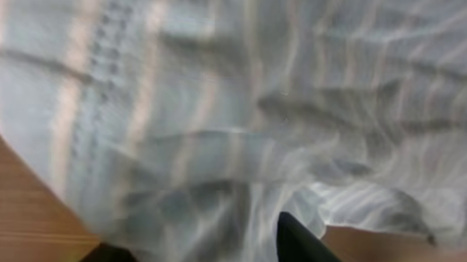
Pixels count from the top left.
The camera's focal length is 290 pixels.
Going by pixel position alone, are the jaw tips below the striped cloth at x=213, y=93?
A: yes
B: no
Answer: A
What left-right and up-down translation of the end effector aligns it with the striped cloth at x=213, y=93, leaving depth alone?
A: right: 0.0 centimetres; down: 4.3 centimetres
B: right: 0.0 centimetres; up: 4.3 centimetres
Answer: B
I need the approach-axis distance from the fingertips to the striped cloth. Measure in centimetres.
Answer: 0.7 centimetres
